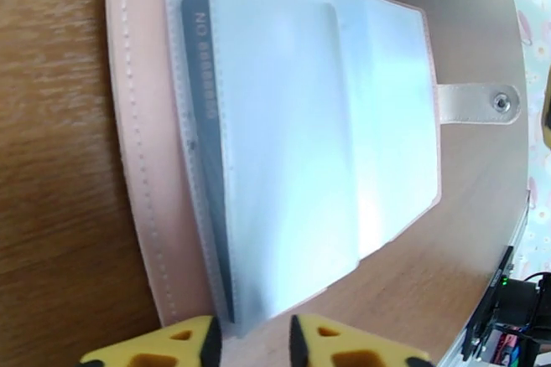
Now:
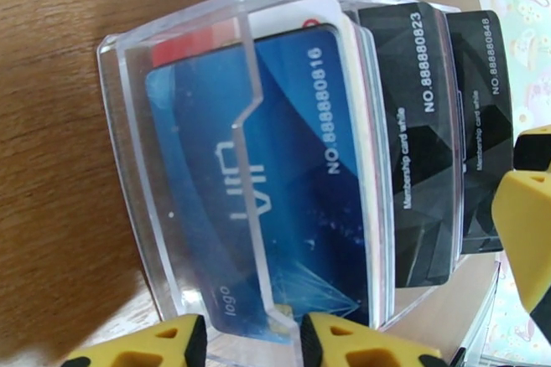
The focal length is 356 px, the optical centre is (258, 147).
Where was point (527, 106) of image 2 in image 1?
[544, 37]
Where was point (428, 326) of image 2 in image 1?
[499, 149]
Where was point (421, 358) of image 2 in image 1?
on the gripper
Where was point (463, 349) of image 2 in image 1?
[513, 244]
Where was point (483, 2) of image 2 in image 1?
out of view
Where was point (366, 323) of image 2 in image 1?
on the gripper
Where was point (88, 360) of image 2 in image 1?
on the gripper
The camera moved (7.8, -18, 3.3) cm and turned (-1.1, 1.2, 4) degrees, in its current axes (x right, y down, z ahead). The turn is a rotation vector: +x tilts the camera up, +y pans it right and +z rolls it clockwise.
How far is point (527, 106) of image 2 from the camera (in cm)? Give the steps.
In image 1: (544, 37)
Lens distortion: too large to triangulate
Depth by eye ≈ 41.8 cm
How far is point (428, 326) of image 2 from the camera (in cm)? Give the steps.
In image 1: (499, 149)
Lens distortion: too large to triangulate
Depth by eye ≈ 25.8 cm
